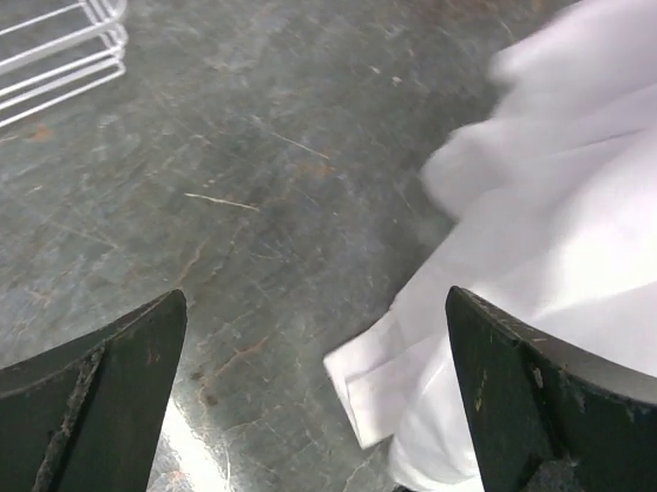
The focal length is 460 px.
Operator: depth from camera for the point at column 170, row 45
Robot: Estimated at 43.4 centimeters.
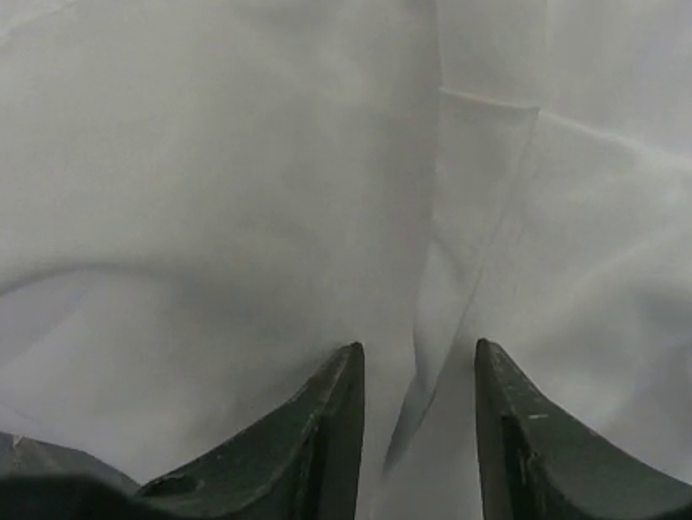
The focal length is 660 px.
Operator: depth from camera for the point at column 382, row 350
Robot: Estimated at 15.2 centimeters.
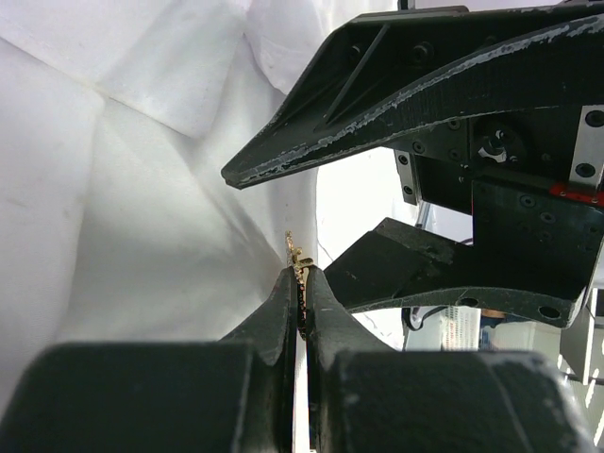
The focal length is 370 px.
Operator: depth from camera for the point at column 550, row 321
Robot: Estimated at 15.9 centimeters.
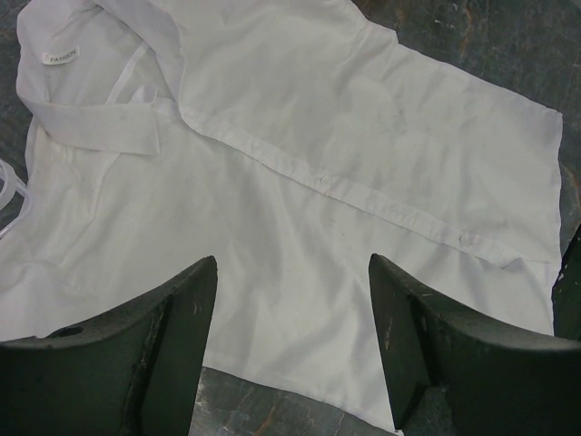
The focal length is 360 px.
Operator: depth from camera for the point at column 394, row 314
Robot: Estimated at 11.2 centimeters.
